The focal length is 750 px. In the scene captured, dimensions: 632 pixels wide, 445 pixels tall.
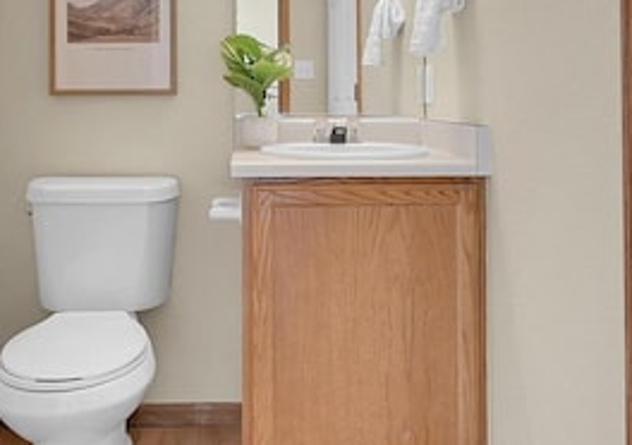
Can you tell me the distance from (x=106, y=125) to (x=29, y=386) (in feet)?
3.38

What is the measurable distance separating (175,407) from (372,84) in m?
1.28

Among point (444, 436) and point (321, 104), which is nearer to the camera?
point (444, 436)

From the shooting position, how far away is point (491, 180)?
1924mm

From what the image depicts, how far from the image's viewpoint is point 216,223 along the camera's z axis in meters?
2.56

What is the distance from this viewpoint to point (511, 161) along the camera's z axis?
1.79m

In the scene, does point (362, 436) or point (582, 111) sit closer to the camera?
point (582, 111)

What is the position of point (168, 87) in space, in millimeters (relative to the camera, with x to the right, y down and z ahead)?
(-505, -465, 2476)

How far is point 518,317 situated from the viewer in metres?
1.79

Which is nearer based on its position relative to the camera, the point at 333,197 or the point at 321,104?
the point at 333,197

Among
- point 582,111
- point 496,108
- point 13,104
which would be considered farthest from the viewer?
point 13,104

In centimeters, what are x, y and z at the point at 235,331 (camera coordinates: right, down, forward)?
(-28, 36, 264)

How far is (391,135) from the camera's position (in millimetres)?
2533

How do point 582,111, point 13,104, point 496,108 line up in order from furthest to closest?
point 13,104 > point 496,108 > point 582,111

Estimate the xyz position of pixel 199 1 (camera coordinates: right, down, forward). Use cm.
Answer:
(-40, -76, 246)

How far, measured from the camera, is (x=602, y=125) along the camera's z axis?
1.33 m

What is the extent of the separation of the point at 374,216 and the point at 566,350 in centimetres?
59

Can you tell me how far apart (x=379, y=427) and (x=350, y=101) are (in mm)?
1083

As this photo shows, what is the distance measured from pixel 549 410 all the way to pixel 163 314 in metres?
1.38

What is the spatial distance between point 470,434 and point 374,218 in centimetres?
60

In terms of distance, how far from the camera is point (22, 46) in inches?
95.1

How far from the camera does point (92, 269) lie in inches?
89.8

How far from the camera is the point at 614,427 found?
1.35 metres
